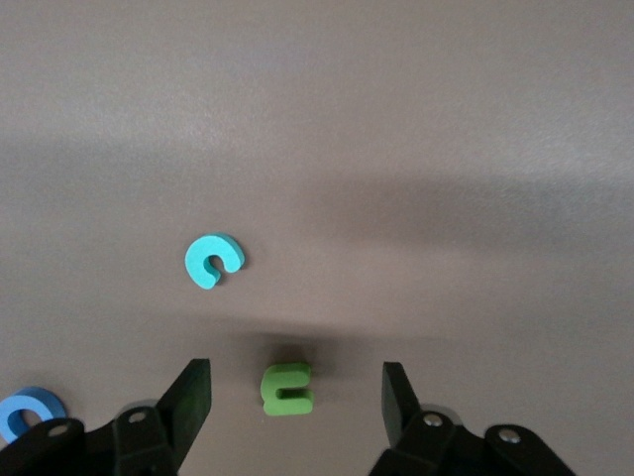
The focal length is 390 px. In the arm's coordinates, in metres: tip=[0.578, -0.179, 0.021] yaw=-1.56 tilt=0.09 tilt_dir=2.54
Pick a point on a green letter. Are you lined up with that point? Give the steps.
Green letter: pixel (289, 387)
Going straight down, the gripper lands at: (301, 364)
Offset right in the image: about -0.006 m
Offset up in the image: about -0.015 m
Image right, in the arm's axes = (cos(yaw), sin(yaw)) = (cos(-1.56), sin(-1.56)) = (0.011, -1.000)
Image up, in the arm's axes = (-sin(yaw), cos(yaw)) = (1.000, 0.011)
Move = offset right * image right + offset up * image up = -0.006 * (0.011, -1.000) + (-0.015) * (1.000, 0.011) = (-0.015, 0.006) m
Goal = tip + move = (0.578, -0.179) + (-0.015, 0.006) = (0.563, -0.173) m
Length of the move = sqrt((-0.015)^2 + 0.006^2) = 0.016 m
Lined up (within 0.02 m)? 0.016 < 0.02, so yes
